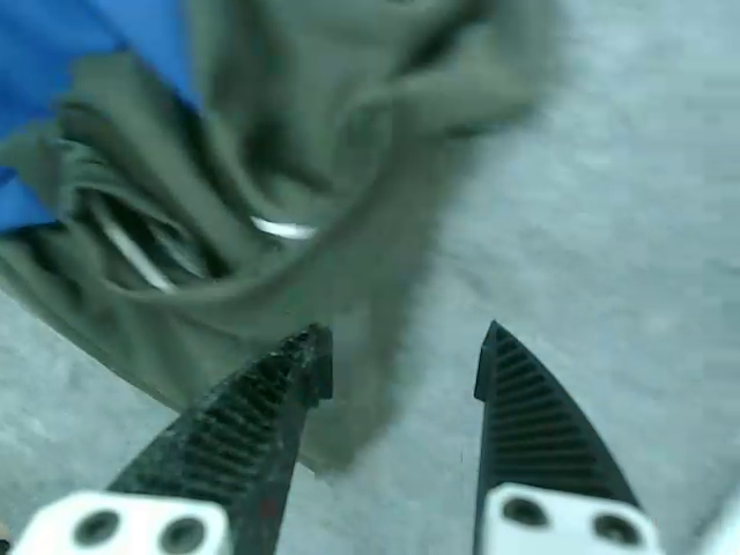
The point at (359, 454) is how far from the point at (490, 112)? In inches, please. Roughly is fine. 5 in
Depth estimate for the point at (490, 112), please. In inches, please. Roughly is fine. 7 in
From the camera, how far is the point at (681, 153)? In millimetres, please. 174 mm
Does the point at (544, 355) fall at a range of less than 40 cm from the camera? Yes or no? yes
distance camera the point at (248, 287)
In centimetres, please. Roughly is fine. 18 cm
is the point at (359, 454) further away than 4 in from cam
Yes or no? yes
